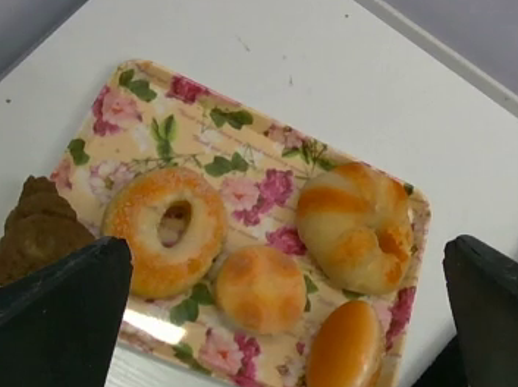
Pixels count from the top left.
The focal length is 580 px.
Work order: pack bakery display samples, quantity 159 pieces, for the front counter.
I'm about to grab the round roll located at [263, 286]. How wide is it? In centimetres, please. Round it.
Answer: 7 cm.
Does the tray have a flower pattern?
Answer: Yes, it does.
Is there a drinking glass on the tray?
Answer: No, there is no drinking glass on the tray.
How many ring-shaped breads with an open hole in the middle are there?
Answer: There is one ring-shaped bread with an open hole.
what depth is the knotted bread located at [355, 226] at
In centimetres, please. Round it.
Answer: 44 cm.
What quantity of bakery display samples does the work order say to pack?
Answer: 159 pieces
